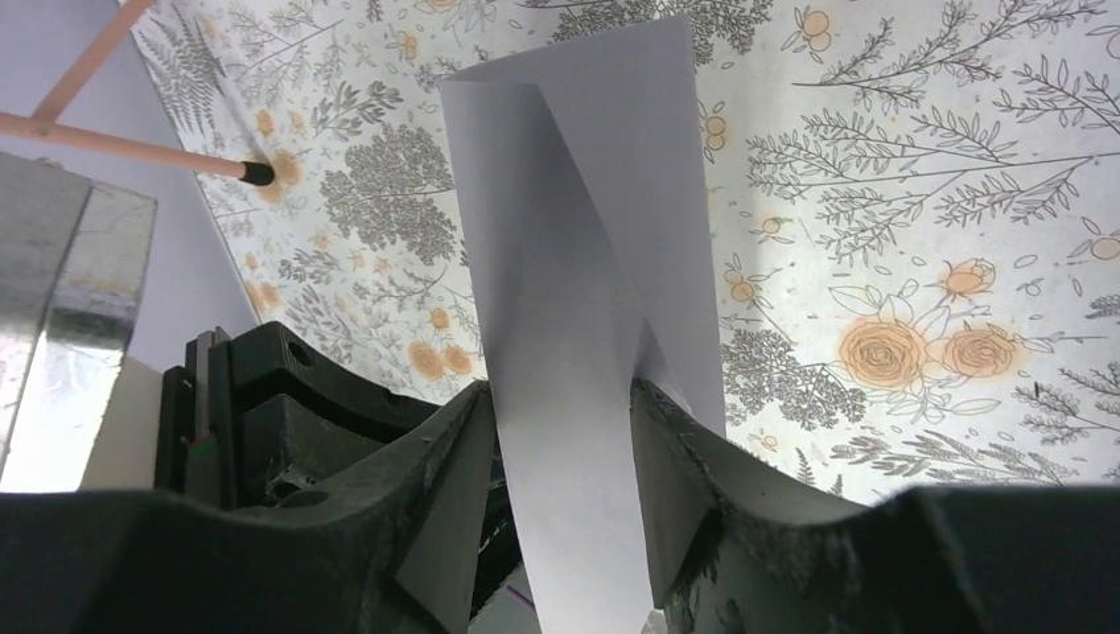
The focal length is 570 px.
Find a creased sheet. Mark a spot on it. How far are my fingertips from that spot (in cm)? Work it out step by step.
Where the fingertips would meet: at (562, 394), depth: about 14.9 cm
Creased sheet: at (569, 115), depth: about 12.0 cm
Ahead = object depth - fingertip depth = 12.0 - 14.9 = -2.9 cm
Right of the fingertips: about 0.2 cm
Down from the fingertips: about -6.2 cm
Straight-line distance = sqrt(ahead^2 + right^2 + down^2) = sqrt((-2.9)^2 + 0.2^2 + (-6.2)^2) = 6.8 cm
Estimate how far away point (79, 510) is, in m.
0.034
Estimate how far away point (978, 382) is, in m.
0.278
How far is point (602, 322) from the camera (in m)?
0.138
